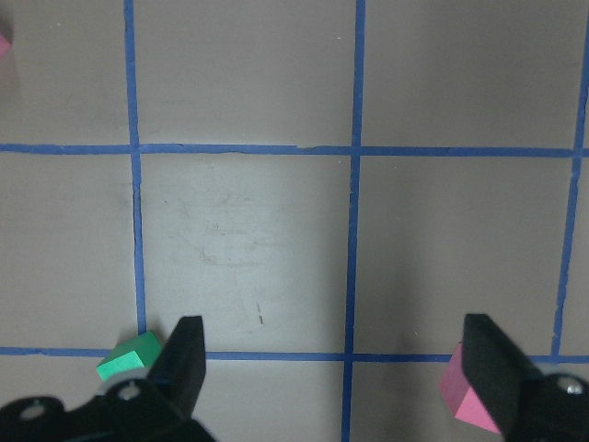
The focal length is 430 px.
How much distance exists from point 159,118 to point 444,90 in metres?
0.30

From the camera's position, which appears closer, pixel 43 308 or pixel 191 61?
pixel 191 61

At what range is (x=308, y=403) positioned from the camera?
20.05 inches

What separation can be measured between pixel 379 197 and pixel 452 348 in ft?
0.64

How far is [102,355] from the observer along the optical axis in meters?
0.50

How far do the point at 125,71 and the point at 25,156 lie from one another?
0.477 feet

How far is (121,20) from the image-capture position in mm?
444

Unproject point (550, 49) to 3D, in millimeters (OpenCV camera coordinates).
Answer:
(258, -177, 444)

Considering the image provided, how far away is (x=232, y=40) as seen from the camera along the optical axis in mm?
447

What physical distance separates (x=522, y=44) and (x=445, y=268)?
9.76 inches

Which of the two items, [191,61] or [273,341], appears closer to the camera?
[191,61]

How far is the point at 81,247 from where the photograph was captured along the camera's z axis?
0.48m

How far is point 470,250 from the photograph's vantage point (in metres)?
0.48

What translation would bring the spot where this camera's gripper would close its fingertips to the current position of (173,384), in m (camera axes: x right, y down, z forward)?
(-0.045, 0.004, -0.048)

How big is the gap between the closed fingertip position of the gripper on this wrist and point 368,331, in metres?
0.35

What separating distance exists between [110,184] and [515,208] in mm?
444

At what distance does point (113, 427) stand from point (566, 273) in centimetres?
51.8

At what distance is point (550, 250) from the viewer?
47.8 centimetres

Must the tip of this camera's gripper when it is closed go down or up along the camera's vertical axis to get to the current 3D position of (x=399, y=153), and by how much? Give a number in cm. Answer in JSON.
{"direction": "up", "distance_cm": 11.0}

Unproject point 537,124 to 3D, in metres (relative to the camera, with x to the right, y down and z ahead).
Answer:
(0.251, -0.101, 0.457)

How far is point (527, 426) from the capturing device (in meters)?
0.08

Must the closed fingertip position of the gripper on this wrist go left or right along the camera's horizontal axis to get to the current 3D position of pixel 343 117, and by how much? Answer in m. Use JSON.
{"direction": "right", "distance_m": 0.033}

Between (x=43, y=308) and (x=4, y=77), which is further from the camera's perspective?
(x=43, y=308)

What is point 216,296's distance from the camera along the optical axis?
0.49m

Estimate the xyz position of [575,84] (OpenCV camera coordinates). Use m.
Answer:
(0.287, -0.142, 0.449)
